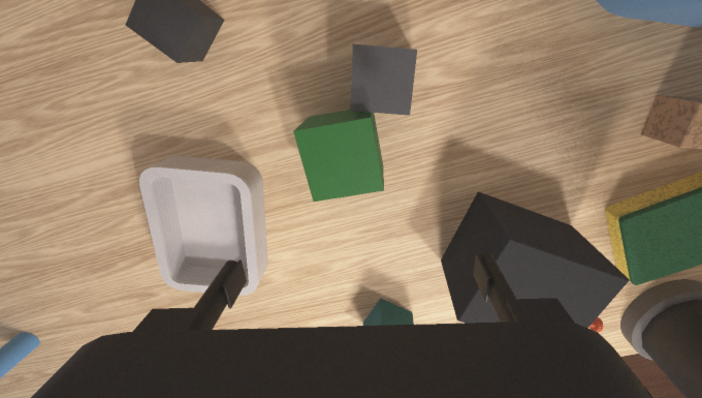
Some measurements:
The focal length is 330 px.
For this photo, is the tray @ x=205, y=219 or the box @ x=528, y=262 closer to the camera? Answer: the box
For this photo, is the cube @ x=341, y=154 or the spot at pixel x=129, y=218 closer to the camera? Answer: the cube @ x=341, y=154
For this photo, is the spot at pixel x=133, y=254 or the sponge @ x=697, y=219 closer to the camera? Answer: the sponge @ x=697, y=219
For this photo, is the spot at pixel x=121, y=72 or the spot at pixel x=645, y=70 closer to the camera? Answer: the spot at pixel x=645, y=70
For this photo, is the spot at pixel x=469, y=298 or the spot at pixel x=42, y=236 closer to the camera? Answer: the spot at pixel x=469, y=298
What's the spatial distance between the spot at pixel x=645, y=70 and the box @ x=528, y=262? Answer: 6.4 inches
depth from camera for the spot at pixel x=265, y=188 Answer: 11.2 inches
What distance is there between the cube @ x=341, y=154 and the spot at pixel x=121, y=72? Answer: 6.9 inches
